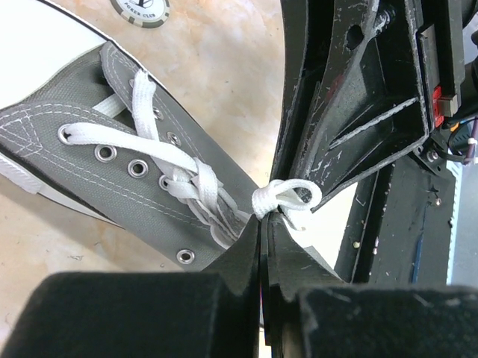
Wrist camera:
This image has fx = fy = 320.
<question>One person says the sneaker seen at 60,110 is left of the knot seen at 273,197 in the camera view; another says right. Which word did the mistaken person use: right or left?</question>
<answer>right</answer>
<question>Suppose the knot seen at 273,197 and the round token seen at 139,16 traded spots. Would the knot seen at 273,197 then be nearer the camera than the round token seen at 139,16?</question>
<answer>no</answer>
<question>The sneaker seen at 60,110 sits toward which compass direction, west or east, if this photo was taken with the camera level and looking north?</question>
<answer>west</answer>
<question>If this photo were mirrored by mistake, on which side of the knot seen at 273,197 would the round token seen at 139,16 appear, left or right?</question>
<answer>right</answer>
